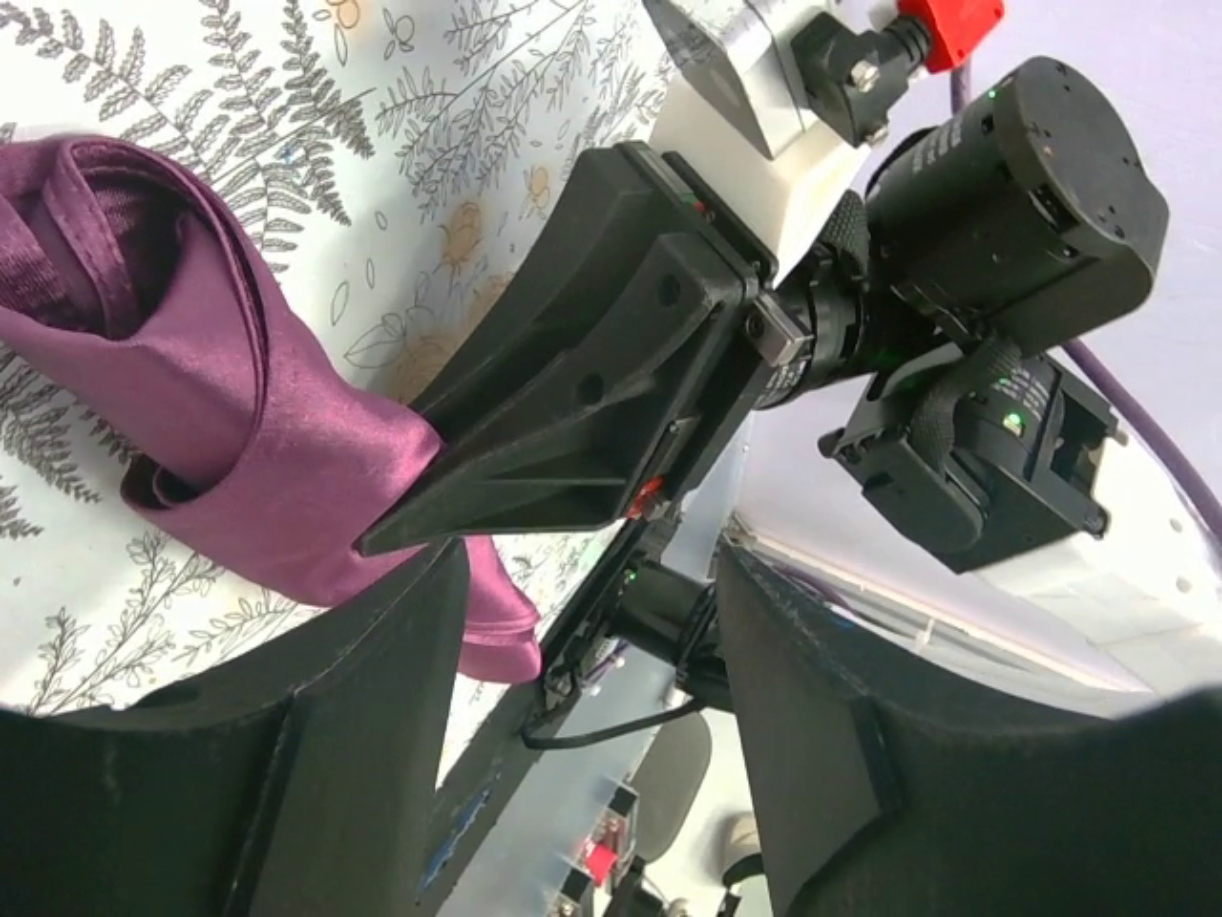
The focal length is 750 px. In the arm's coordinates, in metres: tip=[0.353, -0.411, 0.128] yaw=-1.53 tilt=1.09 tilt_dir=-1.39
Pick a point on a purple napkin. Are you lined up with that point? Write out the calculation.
Purple napkin: at (142, 300)
Spot straight below the gripper: (219, 403)
Error right in the picture ≈ -0.011 m
Error up in the picture ≈ 0.038 m
Picture right, in the arm's axes = (cos(yaw), sin(yaw)) = (cos(-1.53), sin(-1.53)) = (0.041, -0.999)
Picture up, in the arm's axes = (-sin(yaw), cos(yaw)) = (0.999, 0.041)
Move = error right × picture right + error up × picture up = -0.011 × (0.041, -0.999) + 0.038 × (0.999, 0.041) = (0.038, 0.013) m
Target = tip + move = (0.353, -0.411) + (0.038, 0.013) = (0.391, -0.398) m
Distance to move = √(0.038² + 0.013²) = 0.040 m
Lined up (within 0.02 m)? 0.040 ≥ 0.02, so no
